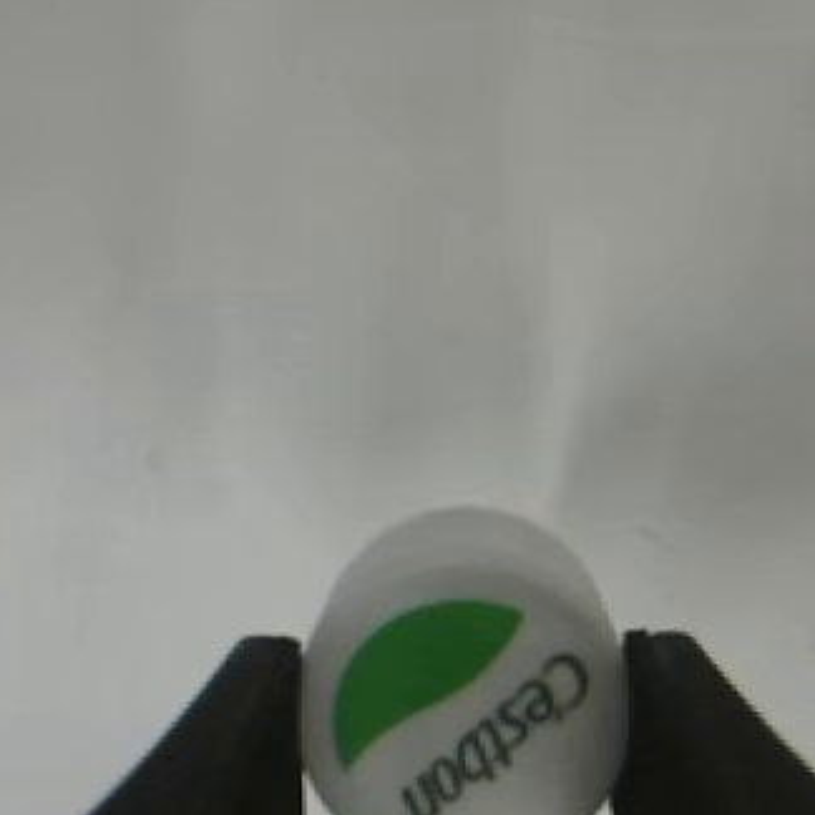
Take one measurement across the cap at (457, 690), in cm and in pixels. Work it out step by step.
Real span: about 2.7 cm
Opposite edges: (303, 690), (622, 690)
Span in the image = 622 - 303 = 319 px
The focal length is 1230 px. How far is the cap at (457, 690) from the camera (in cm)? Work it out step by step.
Distance from the camera = focal length * real span / span in the image = 1230 * 2.7 / 319 = 10.4 cm
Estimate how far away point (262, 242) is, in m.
0.129
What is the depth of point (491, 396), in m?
0.130
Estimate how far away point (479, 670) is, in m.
0.102
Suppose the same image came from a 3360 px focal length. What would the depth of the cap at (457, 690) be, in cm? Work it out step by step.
Distance from the camera = focal length * real span / span in the image = 3360 * 2.7 / 319 = 28.4 cm
